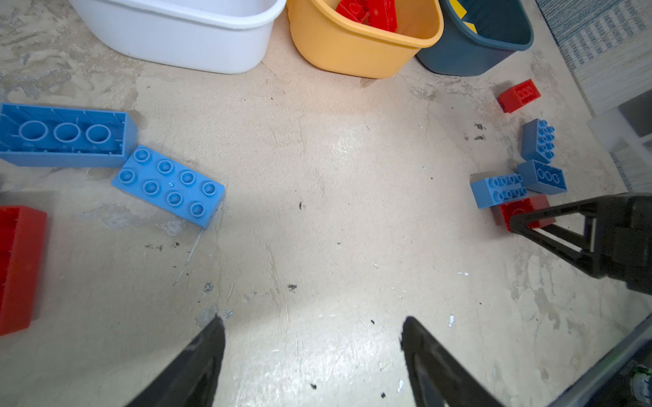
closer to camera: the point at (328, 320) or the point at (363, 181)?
The point at (328, 320).
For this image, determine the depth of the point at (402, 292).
219 millimeters.
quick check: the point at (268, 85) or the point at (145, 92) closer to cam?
The point at (145, 92).
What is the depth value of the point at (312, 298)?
190 millimeters.
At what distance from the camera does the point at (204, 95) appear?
204 millimeters.
